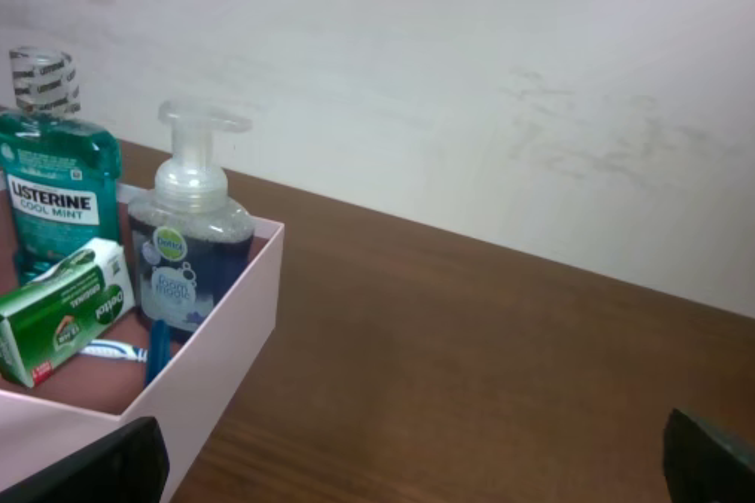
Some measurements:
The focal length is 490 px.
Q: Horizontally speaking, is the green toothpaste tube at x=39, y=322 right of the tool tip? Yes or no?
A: No
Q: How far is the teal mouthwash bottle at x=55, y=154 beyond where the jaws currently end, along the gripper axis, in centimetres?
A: ~22.8 cm
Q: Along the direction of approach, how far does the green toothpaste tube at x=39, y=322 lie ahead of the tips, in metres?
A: ~0.164 m
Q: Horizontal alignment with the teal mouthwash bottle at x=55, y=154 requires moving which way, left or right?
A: Left
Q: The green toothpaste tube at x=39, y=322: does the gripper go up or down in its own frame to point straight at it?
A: Down
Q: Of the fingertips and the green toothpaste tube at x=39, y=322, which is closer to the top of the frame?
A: The green toothpaste tube at x=39, y=322
